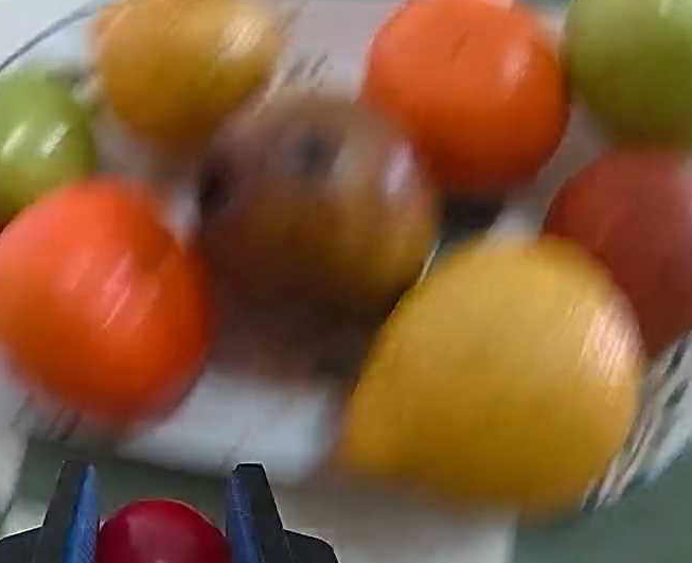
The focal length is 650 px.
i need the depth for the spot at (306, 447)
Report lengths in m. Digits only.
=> 0.184
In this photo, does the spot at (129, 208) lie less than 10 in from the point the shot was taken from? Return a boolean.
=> True
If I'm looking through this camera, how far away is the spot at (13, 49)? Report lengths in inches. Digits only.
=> 9.9
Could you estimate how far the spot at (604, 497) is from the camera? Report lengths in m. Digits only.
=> 0.187
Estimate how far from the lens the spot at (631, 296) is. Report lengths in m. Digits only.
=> 0.161
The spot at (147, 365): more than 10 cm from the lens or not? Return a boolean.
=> True
